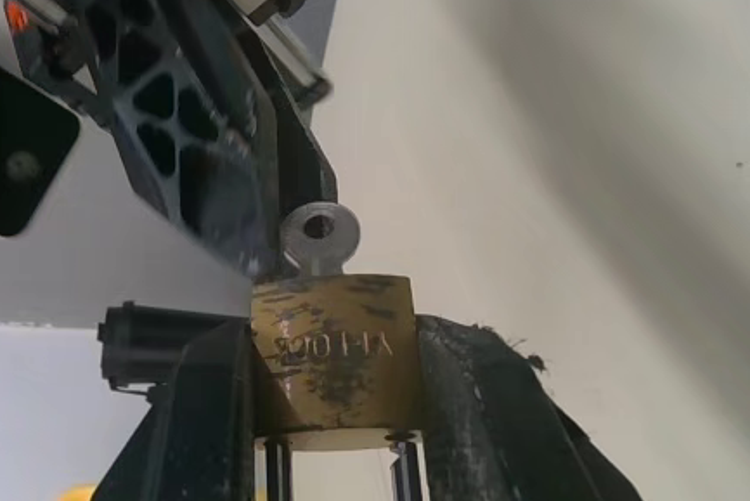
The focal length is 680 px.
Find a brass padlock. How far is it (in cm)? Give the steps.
Location: (335, 335)
Opposite edges: (333, 276), (341, 448)
Size in pixels = sqrt((341 - 333)**2 + (448 - 276)**2) = 172 px
True size ~ 2.4 cm
Depth = focal length * true size / size in pixels = 680 * 2.4 / 172 = 9.5 cm
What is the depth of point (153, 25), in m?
0.112
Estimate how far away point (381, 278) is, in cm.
9.3
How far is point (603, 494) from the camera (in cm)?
6.4
